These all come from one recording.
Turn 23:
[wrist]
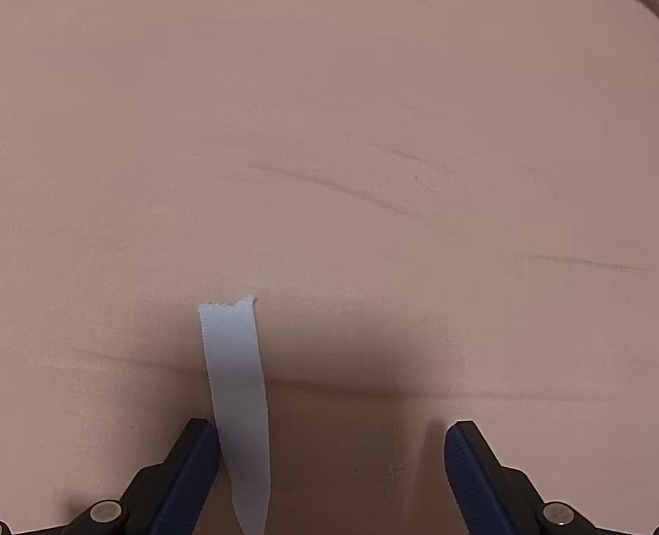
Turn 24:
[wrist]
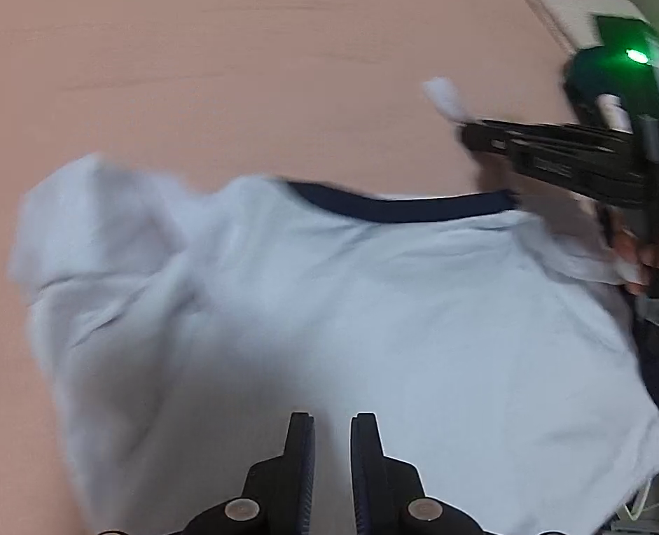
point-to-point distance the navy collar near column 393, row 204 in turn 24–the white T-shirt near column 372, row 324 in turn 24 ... 6.3 centimeters.
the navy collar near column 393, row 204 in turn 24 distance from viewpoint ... 21.4 centimeters.
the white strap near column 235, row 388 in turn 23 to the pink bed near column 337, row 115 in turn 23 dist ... 9.6 centimeters.
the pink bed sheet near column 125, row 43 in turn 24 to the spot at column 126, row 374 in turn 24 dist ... 17.5 centimeters.
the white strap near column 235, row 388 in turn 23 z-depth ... 10.9 centimeters.
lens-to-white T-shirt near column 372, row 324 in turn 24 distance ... 18.9 centimeters.
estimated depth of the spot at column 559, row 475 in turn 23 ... 12.4 centimeters.
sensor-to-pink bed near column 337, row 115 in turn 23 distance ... 14.5 centimeters.
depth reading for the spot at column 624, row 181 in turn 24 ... 17.9 centimeters.
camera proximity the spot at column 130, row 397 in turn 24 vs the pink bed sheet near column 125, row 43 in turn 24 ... The spot at column 130, row 397 in turn 24.
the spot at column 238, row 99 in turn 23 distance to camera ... 13.8 centimeters.
